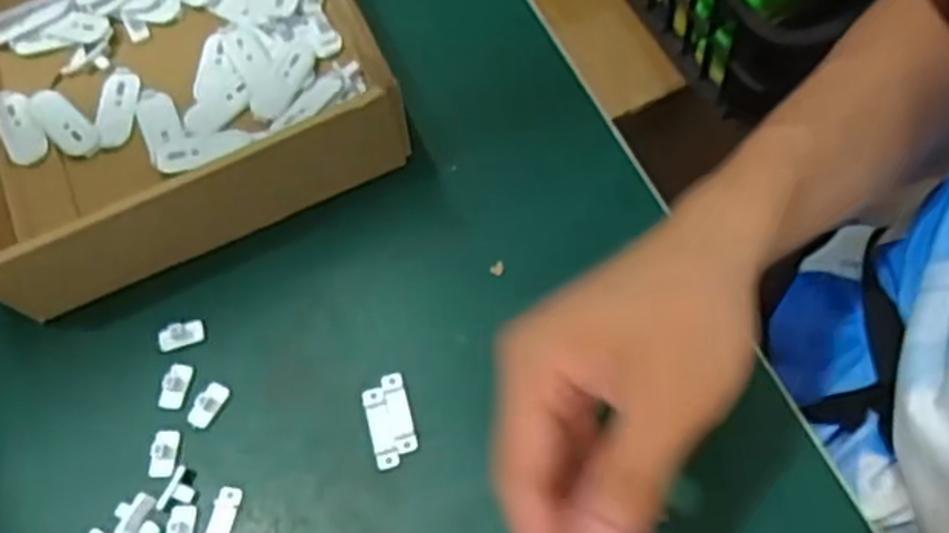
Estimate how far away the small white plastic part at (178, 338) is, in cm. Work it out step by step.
Endpoints: (157, 340), (205, 329)
Real span ≈ 2.3 cm
Span in the image = sqrt((205 - 157)^2 + (340 - 329)^2) = 49 px
Focal length ≈ 880 px
Distance from the camera = focal length * real span / span in the image = 880 * 2.3 / 49 = 41.3 cm
